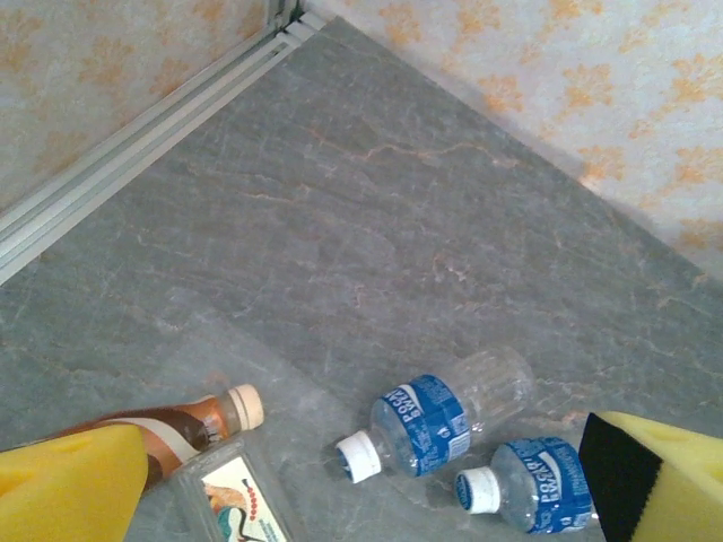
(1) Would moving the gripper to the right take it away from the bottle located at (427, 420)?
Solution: No
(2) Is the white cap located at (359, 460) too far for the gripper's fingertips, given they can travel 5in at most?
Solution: Yes
